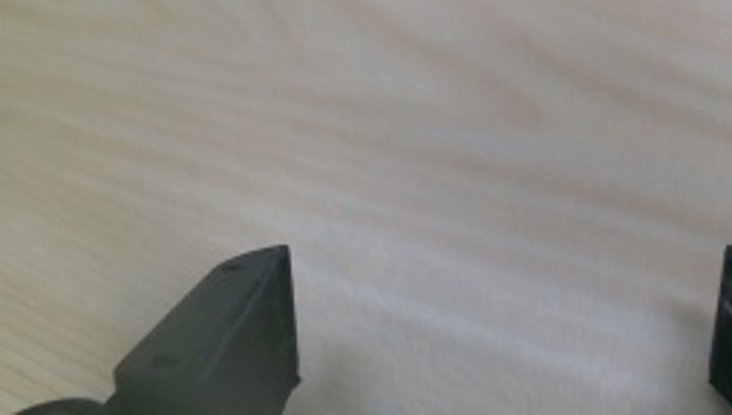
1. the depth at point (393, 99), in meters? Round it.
0.14 m.
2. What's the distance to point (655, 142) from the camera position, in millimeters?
127 mm.
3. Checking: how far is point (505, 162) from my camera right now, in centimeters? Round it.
13 cm.
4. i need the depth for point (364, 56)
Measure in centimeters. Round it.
15 cm.
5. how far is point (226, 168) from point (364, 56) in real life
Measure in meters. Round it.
0.04 m.
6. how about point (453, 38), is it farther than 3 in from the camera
Yes.
